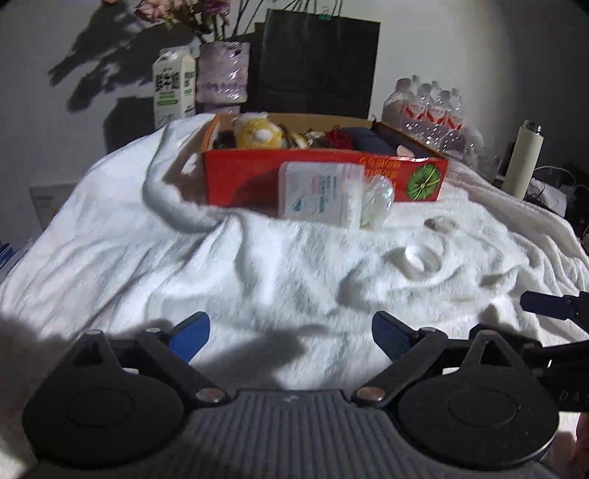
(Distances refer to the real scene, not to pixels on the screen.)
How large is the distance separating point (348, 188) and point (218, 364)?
18.4 centimetres

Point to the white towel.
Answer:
(258, 265)

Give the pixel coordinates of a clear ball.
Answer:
(379,195)

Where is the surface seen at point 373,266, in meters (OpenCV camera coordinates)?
(0.073, 0.018, 0.238)

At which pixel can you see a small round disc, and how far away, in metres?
[442, 223], 0.310 metres

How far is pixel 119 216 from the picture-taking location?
270mm

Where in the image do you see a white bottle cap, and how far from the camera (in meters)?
(420, 260), 0.251 meters

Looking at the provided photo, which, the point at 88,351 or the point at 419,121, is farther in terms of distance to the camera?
the point at 419,121

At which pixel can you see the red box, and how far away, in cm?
[239, 177], 28.7 cm

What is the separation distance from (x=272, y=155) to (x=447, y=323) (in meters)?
0.231

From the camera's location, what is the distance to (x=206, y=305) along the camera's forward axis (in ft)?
0.591

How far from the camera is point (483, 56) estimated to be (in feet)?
1.595

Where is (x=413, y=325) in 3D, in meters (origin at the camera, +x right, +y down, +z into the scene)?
(0.091, 0.058, 0.186)

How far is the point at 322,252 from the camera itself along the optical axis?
246 mm

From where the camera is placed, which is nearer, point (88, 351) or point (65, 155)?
point (88, 351)

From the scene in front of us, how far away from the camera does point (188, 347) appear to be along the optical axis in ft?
0.368

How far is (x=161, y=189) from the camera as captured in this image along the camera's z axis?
304 mm

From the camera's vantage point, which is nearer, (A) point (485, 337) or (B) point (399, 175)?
(A) point (485, 337)

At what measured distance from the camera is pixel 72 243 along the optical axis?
0.225 metres

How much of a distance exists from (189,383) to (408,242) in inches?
10.08

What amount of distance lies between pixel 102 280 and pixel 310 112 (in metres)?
0.513

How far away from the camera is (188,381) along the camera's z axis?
0.202 feet

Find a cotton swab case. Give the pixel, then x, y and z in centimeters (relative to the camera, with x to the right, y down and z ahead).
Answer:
(317, 192), at (2.3, -5.1, 25.0)
